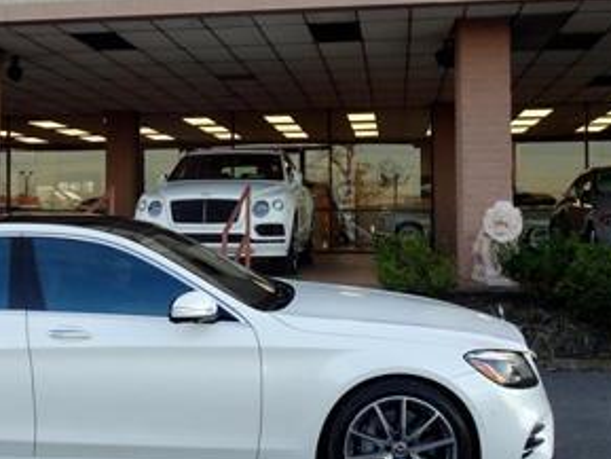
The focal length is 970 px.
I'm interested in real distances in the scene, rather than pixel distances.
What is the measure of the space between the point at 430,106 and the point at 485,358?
17344mm

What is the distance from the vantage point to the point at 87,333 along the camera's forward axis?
465 centimetres

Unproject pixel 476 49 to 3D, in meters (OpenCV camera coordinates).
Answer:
(2.06, -2.20, 12.02)

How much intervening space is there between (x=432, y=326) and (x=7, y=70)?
1159 cm

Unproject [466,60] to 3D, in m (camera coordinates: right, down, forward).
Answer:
(1.94, -2.07, 12.03)

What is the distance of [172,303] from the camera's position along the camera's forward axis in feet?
15.4

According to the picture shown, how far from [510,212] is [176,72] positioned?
7.08m

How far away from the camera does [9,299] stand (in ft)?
15.6

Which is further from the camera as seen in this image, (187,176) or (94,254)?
(187,176)

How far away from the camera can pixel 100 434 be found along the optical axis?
4.64 m

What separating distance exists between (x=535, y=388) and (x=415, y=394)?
0.65 meters

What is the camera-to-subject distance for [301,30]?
1278 centimetres

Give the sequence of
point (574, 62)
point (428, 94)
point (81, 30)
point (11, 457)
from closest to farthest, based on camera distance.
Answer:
point (11, 457) → point (81, 30) → point (574, 62) → point (428, 94)

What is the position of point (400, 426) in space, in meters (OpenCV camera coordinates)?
(0.44, 0.93, 4.70)

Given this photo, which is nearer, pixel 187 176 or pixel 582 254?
pixel 582 254

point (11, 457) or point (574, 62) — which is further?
point (574, 62)

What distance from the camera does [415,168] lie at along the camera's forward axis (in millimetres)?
22952

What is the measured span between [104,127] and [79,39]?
10.2m

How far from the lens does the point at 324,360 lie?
4.66 metres

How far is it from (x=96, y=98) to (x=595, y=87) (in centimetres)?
953

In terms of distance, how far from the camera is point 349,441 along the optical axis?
468 centimetres

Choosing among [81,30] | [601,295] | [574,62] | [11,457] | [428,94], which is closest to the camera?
[11,457]

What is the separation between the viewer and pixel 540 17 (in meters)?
12.0
